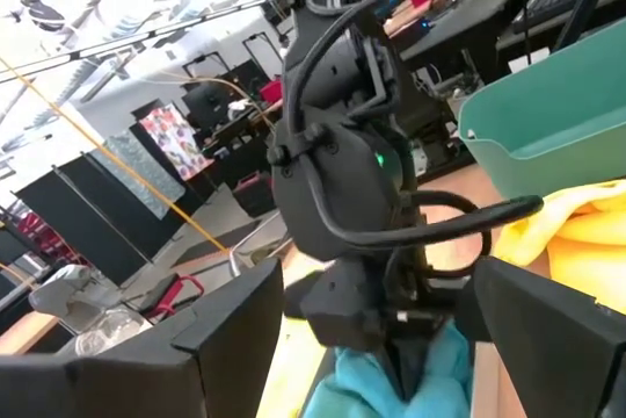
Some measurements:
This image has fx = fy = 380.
### What left-right shift would put the TCP in line with the blue cloth seen at (355, 394) in mm?
Left by 3 mm

### What's the forward offset of the blue cloth seen at (355, 394) from the fingertips along the tool axis?
A) 75 mm
B) 138 mm
B

